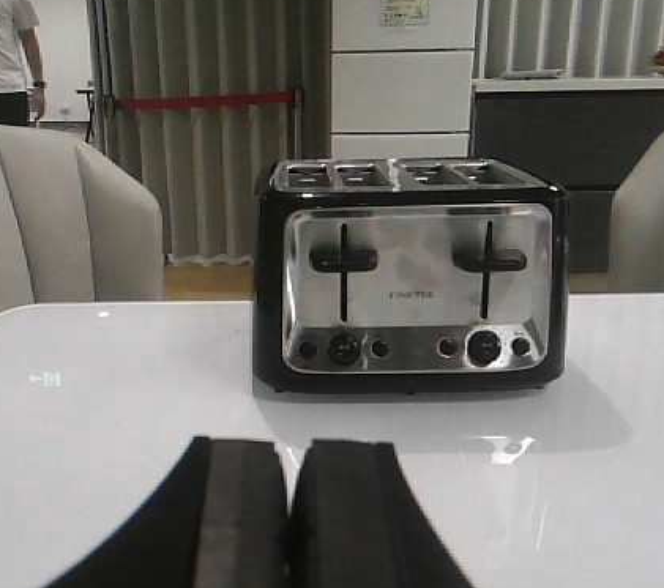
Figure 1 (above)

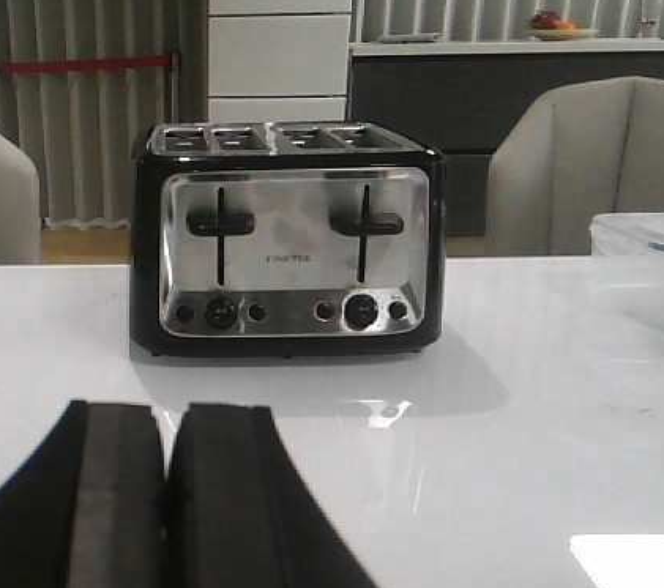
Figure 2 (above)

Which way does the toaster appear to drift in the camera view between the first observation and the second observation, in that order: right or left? Left
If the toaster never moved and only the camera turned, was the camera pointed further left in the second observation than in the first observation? No
